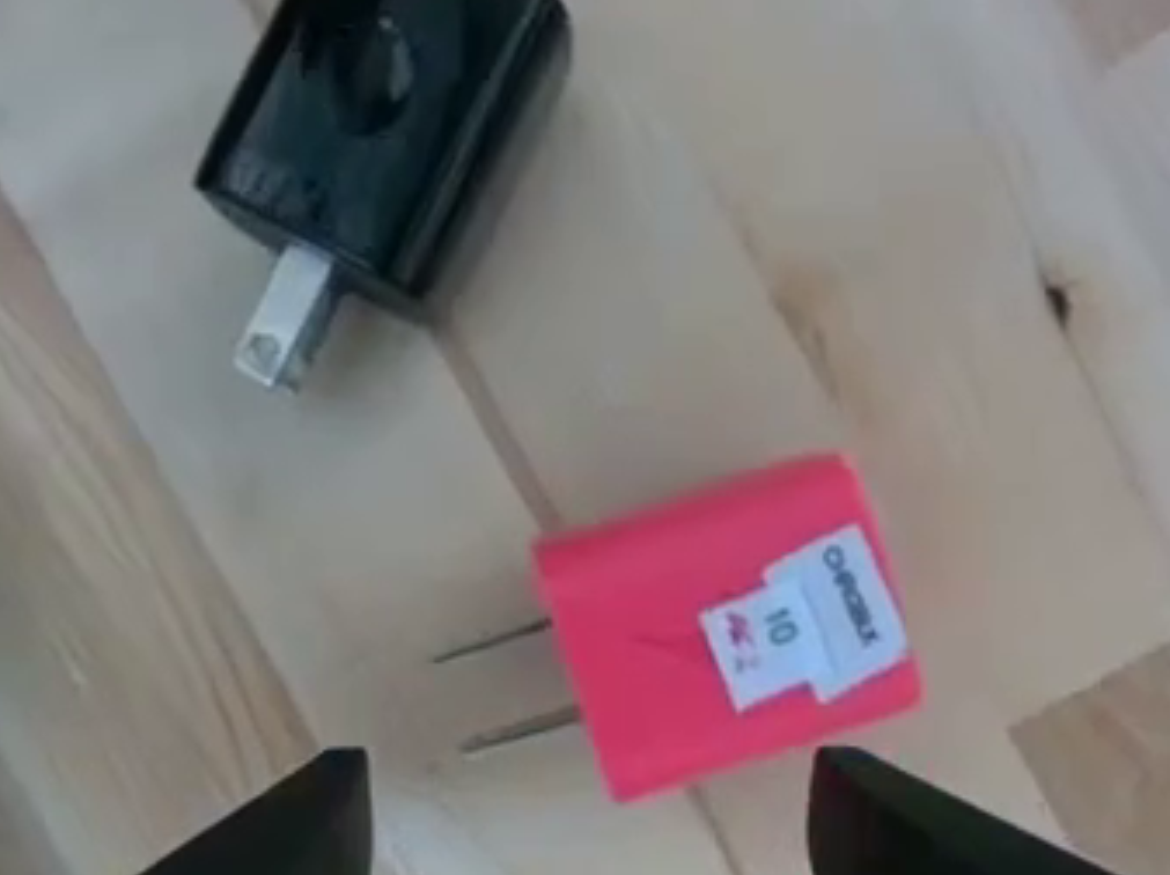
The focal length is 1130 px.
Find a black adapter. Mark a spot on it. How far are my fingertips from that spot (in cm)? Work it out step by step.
Where the fingertips would meet: at (601, 801), depth: about 11.0 cm
Black adapter: at (407, 60), depth: about 12.6 cm
Ahead = object depth - fingertip depth = 12.6 - 11.0 = 1.6 cm
Right of the fingertips: about -2.0 cm
Down from the fingertips: about -8.0 cm
Total distance = sqrt(ahead^2 + right^2 + down^2) = sqrt(1.6^2 + (-2.0)^2 + (-8.0)^2) = 8.4 cm
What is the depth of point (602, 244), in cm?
15.7
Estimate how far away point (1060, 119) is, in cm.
15.2
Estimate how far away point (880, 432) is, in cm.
15.7
